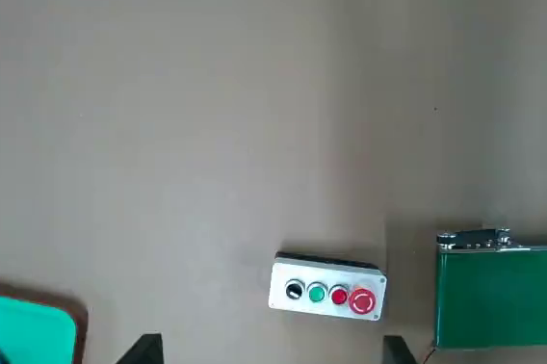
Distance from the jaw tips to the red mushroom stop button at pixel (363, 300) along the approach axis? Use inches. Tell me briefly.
Estimated 14.7 in.
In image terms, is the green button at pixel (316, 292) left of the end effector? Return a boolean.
False
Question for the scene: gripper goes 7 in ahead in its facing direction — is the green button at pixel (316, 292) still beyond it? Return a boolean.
True
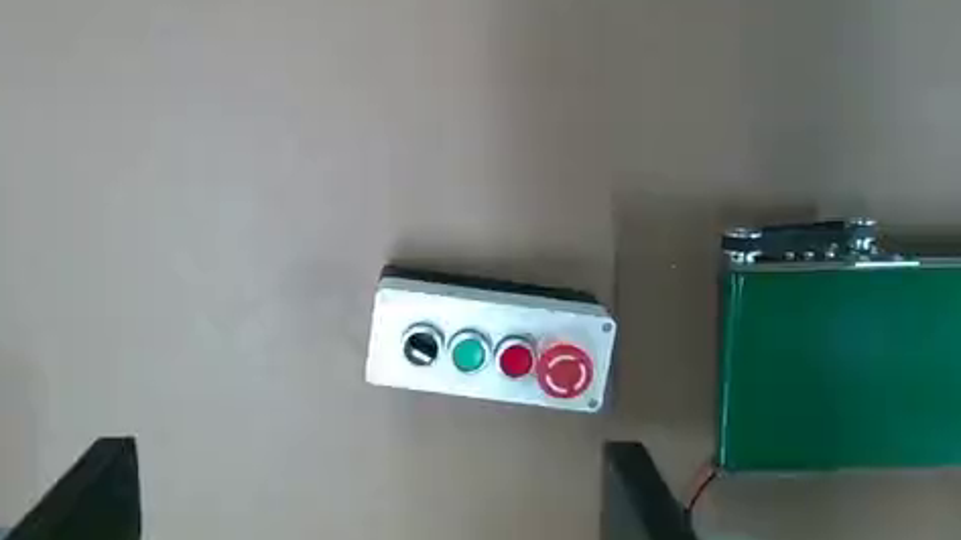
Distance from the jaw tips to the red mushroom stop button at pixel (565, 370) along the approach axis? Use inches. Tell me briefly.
Estimated 14.7 in.
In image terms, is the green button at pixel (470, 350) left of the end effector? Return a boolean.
False
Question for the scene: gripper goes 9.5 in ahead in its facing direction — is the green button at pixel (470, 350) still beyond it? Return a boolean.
True
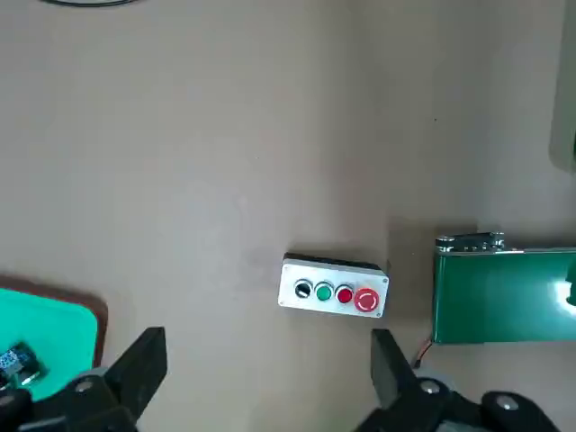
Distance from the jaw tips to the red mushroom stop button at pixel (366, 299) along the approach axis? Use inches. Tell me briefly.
Estimated 14.7 in.
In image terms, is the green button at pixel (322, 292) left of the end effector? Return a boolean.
False
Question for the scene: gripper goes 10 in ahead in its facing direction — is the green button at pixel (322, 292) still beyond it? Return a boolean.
True
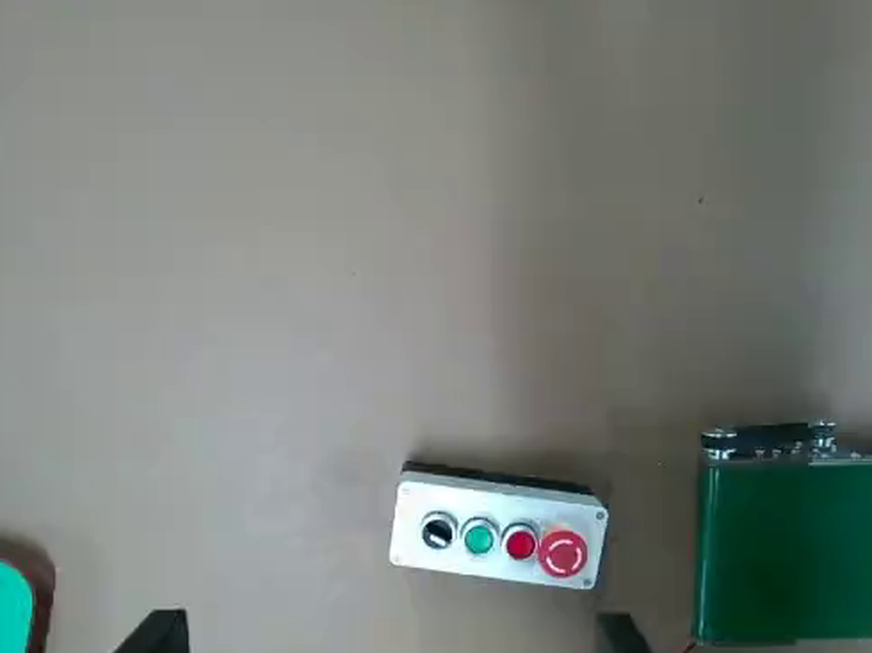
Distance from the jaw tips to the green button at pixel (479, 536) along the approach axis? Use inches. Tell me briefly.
Estimated 15.0 in.
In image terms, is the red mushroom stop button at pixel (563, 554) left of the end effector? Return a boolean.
False
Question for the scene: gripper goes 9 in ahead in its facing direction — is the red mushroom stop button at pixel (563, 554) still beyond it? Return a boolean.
True
